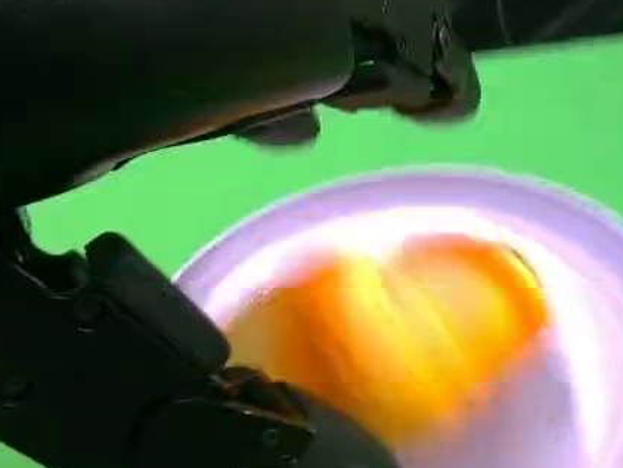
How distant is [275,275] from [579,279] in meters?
0.13

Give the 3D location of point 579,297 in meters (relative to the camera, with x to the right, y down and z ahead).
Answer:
(0.105, 0.025, 0.218)

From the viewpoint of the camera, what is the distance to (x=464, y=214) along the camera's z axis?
0.879 ft

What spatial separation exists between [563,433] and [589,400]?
0.02 meters

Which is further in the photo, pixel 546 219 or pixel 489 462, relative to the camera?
pixel 546 219

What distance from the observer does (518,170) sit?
317mm

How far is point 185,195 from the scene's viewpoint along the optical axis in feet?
1.22

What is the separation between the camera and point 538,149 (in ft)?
1.09

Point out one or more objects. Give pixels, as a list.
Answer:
- bread (402, 331)

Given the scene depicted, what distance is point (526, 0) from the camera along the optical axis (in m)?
0.82

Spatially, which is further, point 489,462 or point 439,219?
point 439,219

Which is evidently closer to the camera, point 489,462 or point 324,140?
point 489,462

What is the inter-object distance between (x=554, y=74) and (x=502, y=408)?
31.4 centimetres

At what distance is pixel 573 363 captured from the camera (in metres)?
0.20

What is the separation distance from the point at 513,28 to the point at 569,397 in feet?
2.57

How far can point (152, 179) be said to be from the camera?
400 millimetres

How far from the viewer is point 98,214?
373 mm

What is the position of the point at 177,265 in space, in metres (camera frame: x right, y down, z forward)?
(-0.068, 0.016, 0.306)
